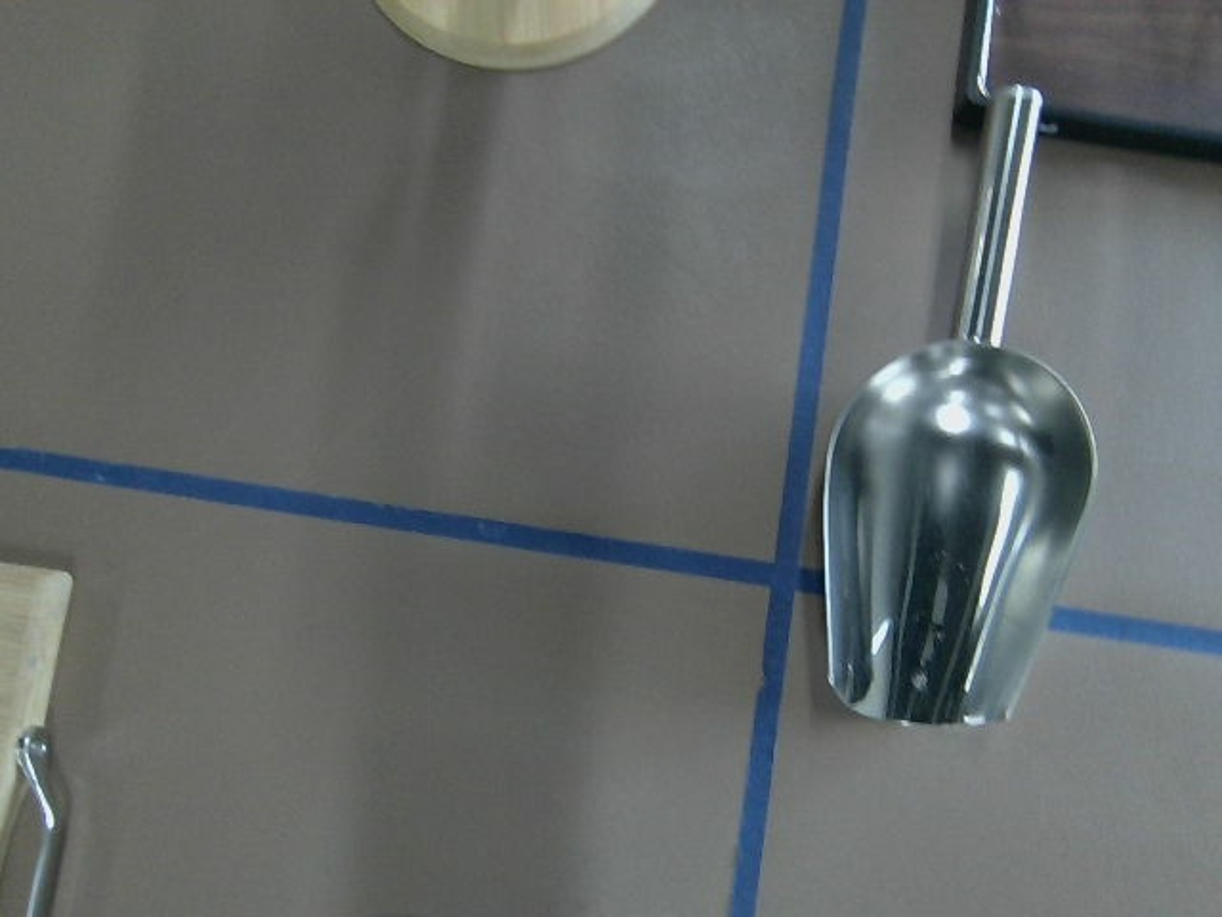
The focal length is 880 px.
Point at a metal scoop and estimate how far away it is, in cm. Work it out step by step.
Location: (961, 463)
Edge pixels: (871, 379), (1093, 444)
Span in the image = sqrt((1093 - 871)^2 + (444 - 379)^2) = 231 px
True span ≈ 8.3 cm
Depth = focal length * true span / span in the image = 880 * 8.3 / 231 = 31.6 cm
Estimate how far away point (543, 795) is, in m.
0.353
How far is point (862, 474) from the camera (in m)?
0.338
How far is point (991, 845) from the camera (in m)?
0.348
